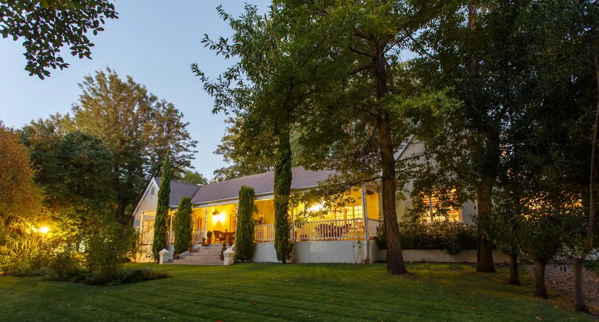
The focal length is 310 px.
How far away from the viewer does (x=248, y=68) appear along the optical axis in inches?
245

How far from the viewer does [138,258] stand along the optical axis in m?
17.9

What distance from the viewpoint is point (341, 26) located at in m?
6.08

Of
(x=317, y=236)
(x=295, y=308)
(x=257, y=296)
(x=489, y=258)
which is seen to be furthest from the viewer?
(x=317, y=236)

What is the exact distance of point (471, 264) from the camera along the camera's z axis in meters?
10.6

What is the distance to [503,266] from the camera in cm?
1013

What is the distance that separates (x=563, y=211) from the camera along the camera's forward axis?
4.55 m

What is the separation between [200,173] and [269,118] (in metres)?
34.0

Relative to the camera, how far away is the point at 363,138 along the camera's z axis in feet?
32.2

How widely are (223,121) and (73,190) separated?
12.7 meters

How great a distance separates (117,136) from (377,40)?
2417cm

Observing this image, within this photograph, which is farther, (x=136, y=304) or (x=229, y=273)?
(x=229, y=273)

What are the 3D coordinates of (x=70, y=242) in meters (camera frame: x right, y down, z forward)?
(-6.08, 2.16, 8.33)

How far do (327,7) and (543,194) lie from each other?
6099 mm

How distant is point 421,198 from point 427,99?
3910mm

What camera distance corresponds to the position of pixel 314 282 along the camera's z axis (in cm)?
681

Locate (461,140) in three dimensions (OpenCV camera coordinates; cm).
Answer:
(423, -53, 823)

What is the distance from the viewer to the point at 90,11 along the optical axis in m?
5.39

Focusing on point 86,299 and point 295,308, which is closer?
point 295,308

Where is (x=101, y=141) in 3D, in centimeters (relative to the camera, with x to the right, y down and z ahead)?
(-1320, -132, 2098)

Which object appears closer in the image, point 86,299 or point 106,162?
point 86,299

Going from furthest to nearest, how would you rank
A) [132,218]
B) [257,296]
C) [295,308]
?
[132,218] > [257,296] > [295,308]

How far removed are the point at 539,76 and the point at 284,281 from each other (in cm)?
605
